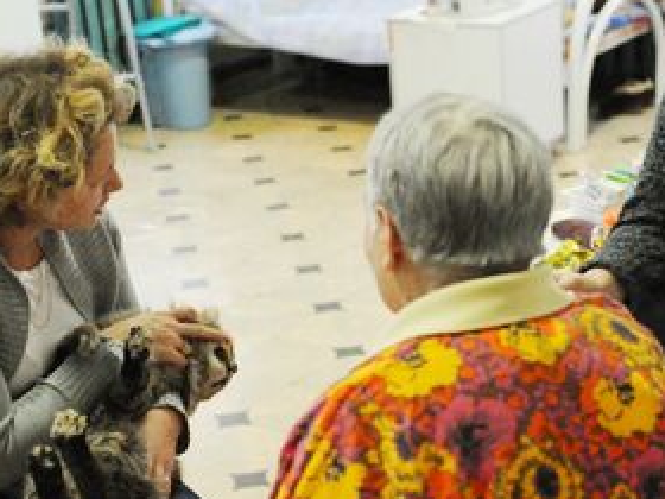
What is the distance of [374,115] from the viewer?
250 inches

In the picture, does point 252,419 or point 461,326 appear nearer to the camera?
point 461,326

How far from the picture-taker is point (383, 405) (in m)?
1.28

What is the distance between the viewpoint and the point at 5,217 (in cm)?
197

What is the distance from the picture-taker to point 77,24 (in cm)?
621

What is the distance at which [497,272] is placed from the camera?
136 centimetres

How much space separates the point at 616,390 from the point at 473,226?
0.66ft

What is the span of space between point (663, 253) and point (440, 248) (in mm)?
1280

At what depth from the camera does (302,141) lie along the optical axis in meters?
6.02

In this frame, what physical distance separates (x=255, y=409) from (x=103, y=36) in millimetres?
3196

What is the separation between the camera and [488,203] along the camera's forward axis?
1.34 meters

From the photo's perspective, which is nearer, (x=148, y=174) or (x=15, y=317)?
(x=15, y=317)

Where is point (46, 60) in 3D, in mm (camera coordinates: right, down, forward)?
(-392, -259, 1987)

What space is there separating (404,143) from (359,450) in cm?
30

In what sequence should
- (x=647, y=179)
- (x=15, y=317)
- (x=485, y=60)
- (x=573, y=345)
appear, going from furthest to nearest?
1. (x=485, y=60)
2. (x=647, y=179)
3. (x=15, y=317)
4. (x=573, y=345)

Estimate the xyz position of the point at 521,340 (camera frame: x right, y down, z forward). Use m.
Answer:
(0.17, 0.08, 1.30)

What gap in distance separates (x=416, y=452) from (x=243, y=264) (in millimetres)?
3375

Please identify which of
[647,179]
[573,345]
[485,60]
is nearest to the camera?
[573,345]

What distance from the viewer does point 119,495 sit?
1.86 m

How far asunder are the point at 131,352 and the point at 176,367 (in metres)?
0.10

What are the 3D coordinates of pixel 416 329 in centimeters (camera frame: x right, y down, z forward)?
(8, 7, 133)

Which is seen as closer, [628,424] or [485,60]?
[628,424]

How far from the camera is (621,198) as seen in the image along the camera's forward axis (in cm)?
313
